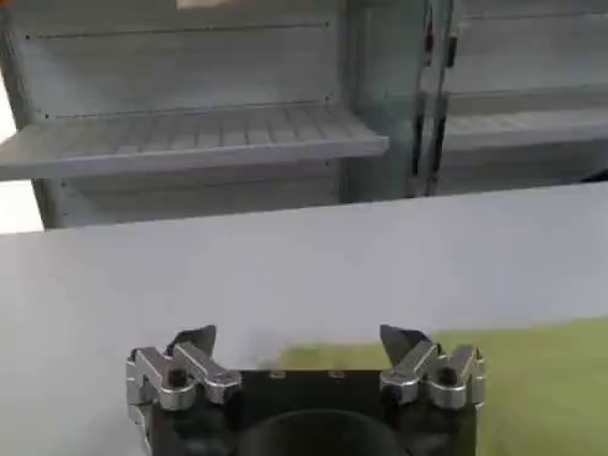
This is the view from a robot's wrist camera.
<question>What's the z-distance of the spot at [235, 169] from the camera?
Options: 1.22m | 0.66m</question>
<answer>1.22m</answer>
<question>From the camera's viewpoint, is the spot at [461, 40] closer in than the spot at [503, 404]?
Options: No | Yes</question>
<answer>No</answer>
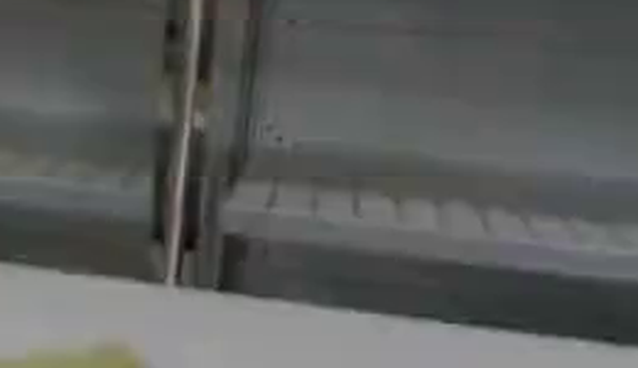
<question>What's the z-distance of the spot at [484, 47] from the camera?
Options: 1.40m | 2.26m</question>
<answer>1.40m</answer>
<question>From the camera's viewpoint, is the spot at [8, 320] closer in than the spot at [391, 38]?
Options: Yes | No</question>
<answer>Yes</answer>
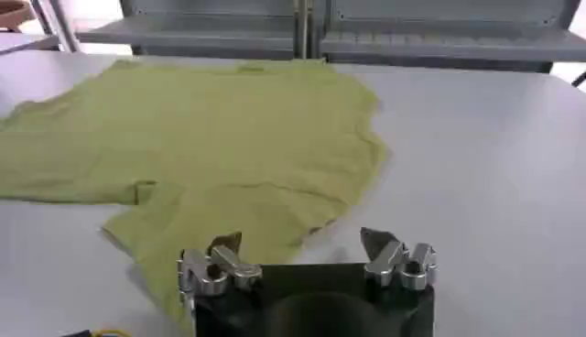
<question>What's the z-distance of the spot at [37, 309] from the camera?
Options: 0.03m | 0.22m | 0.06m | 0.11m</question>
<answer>0.22m</answer>
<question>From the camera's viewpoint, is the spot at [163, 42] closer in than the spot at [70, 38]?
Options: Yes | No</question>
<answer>Yes</answer>
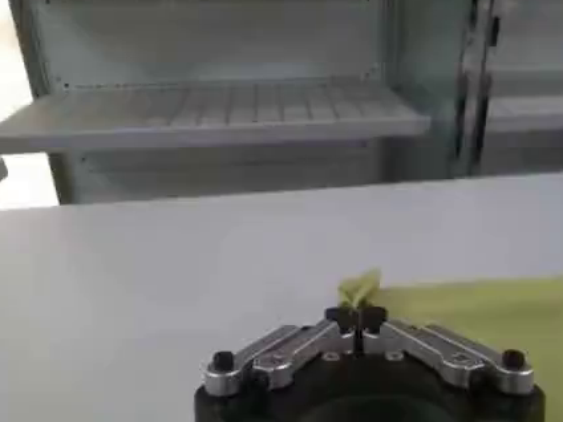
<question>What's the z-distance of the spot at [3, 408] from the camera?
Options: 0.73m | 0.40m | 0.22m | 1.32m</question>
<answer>0.22m</answer>
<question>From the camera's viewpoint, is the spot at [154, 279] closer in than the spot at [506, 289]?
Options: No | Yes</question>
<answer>No</answer>
